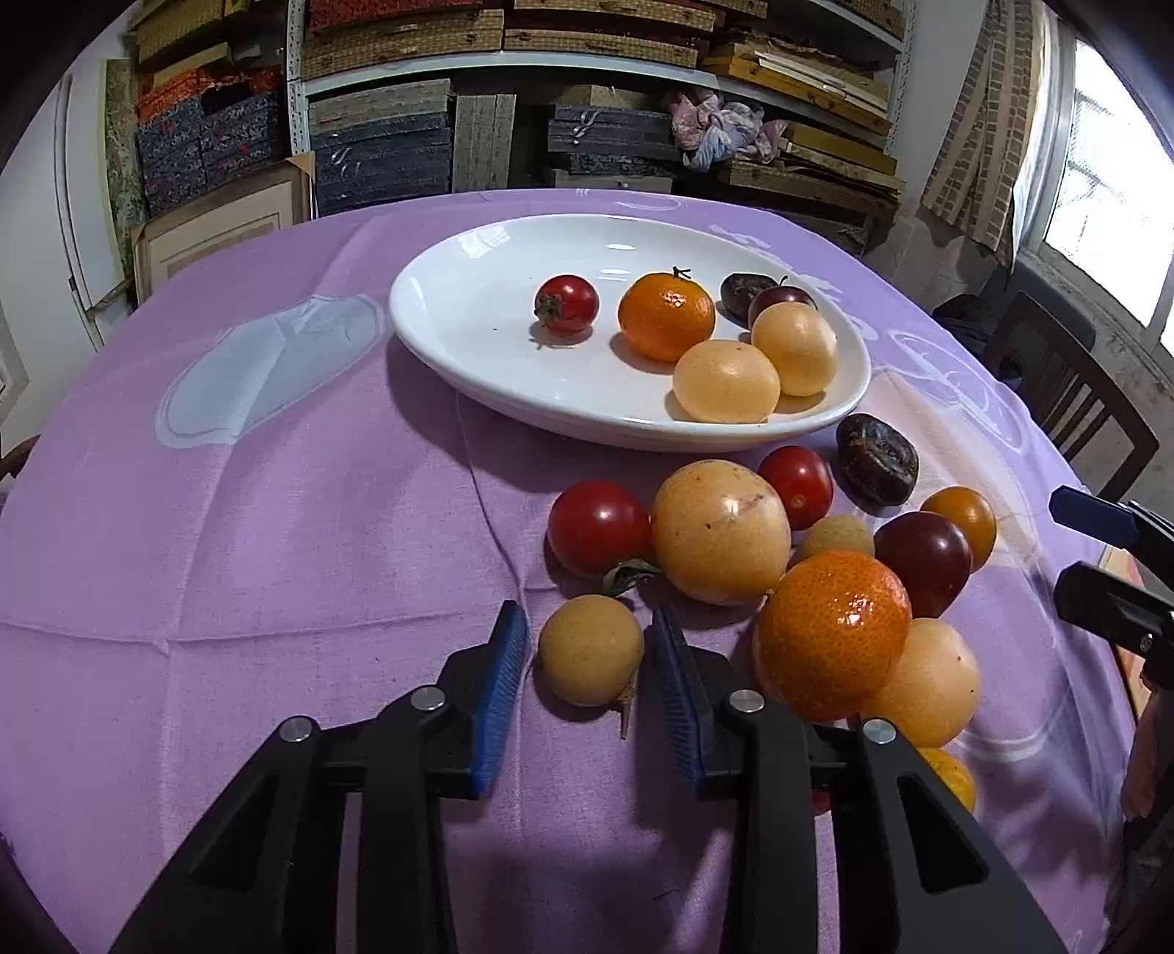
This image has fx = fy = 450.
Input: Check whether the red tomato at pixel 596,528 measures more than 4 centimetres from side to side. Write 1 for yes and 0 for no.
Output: 0
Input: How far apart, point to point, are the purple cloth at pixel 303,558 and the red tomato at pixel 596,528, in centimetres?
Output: roughly 10.5 centimetres
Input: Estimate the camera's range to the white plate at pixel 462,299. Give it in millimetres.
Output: roughly 231 millimetres
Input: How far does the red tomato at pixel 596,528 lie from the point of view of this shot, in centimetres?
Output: roughly 12.4 centimetres
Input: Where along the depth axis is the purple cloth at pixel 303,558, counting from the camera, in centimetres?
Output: roughly 13.6 centimetres
